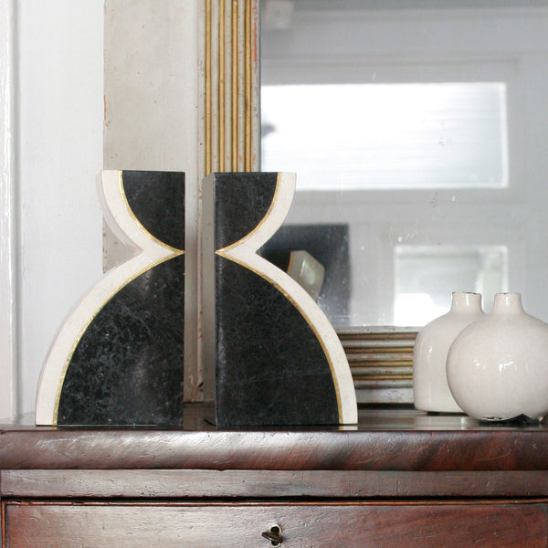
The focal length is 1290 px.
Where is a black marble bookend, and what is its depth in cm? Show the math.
Location: (127, 317)
Edge pixels: (100, 425), (162, 173)
Size in pixels = sqrt((162 - 100)**2 + (425 - 173)**2) = 260 px
Real size ~ 20.5 cm
Distance = focal length * real size / size in pixels = 1290 * 20.5 / 260 = 101.7 cm
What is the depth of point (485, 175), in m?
1.22
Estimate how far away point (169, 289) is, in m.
1.02
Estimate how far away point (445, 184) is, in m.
1.22
